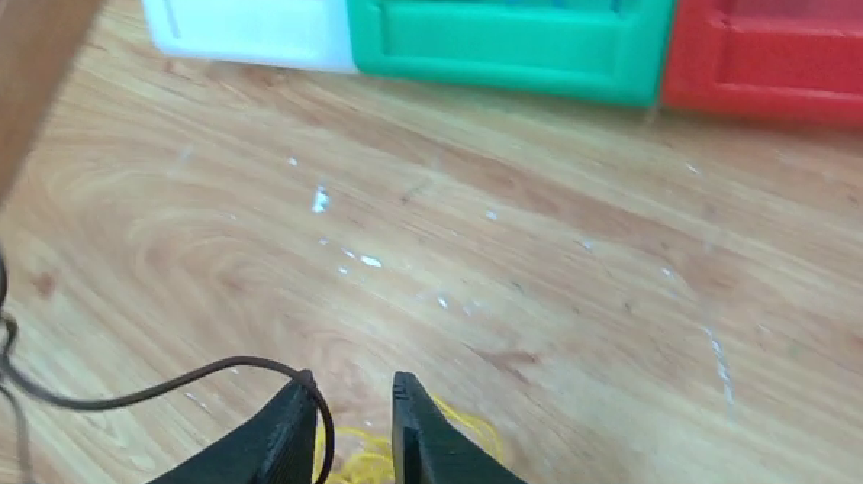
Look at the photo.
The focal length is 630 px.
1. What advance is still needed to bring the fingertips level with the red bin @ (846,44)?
The red bin @ (846,44) is 90 mm ahead.
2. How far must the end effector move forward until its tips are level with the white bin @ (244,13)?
The white bin @ (244,13) is 199 mm ahead.
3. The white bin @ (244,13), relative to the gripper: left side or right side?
The white bin @ (244,13)? left.
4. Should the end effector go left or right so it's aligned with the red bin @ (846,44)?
From what I can see, right.
